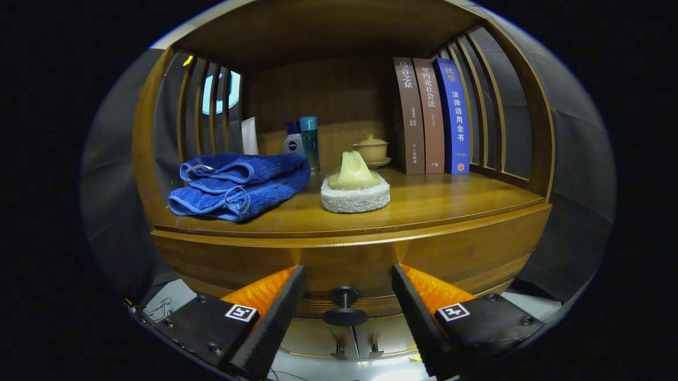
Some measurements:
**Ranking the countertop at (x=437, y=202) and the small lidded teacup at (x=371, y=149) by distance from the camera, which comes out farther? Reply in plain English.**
Of the countertop at (x=437, y=202) and the small lidded teacup at (x=371, y=149), the one farther from the camera is the small lidded teacup.

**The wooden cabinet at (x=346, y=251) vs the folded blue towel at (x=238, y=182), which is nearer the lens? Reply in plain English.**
Out of the wooden cabinet at (x=346, y=251) and the folded blue towel at (x=238, y=182), closest to the camera is the wooden cabinet.

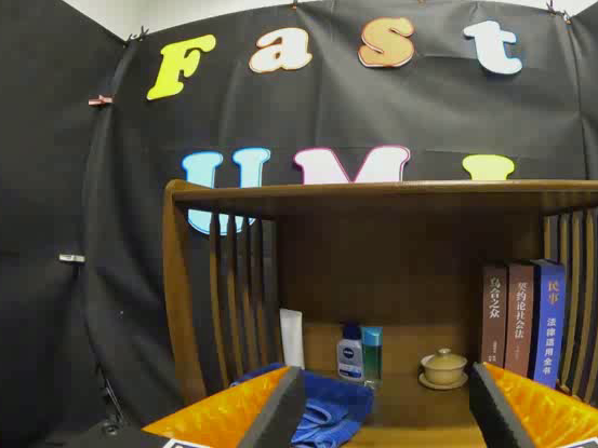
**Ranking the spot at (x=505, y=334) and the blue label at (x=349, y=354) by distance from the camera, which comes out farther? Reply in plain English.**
Of the spot at (x=505, y=334) and the blue label at (x=349, y=354), the one farther from the camera is the blue label at (x=349, y=354).

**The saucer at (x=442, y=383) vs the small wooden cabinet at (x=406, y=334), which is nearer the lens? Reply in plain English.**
Out of the saucer at (x=442, y=383) and the small wooden cabinet at (x=406, y=334), closest to the camera is the saucer.

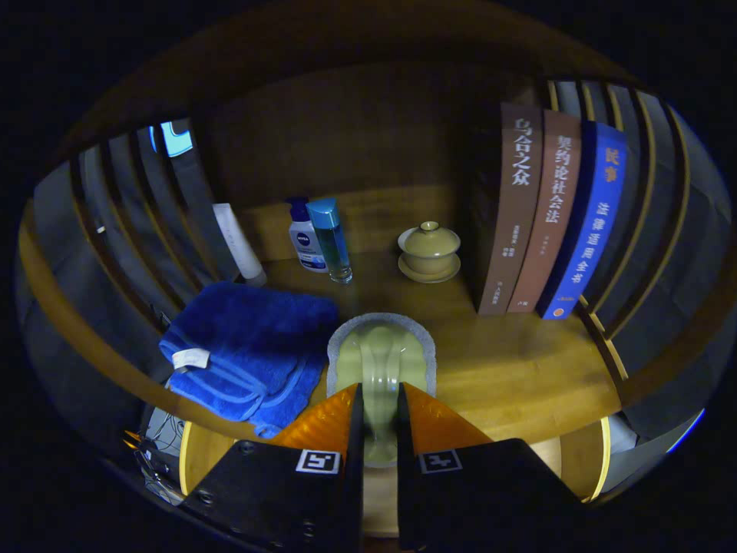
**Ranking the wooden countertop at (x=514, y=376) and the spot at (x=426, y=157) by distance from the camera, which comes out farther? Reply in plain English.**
Of the wooden countertop at (x=514, y=376) and the spot at (x=426, y=157), the one farther from the camera is the spot at (x=426, y=157).

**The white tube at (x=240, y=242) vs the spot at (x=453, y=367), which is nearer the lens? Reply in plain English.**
Out of the white tube at (x=240, y=242) and the spot at (x=453, y=367), closest to the camera is the spot at (x=453, y=367).

